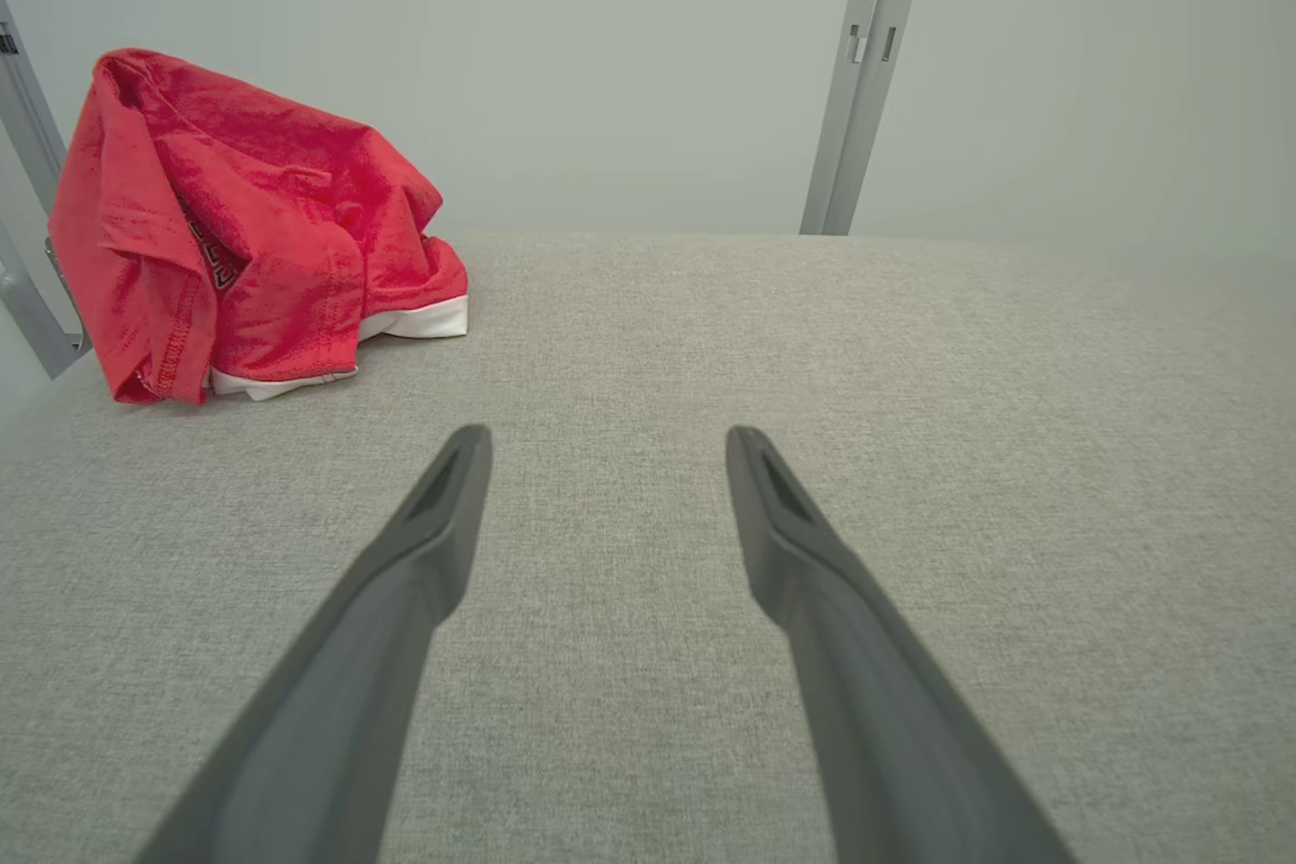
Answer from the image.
- range to the crumpled red garment at (245, 228): 24.8 cm
- width (the crumpled red garment at (245, 228)): 17.1 cm
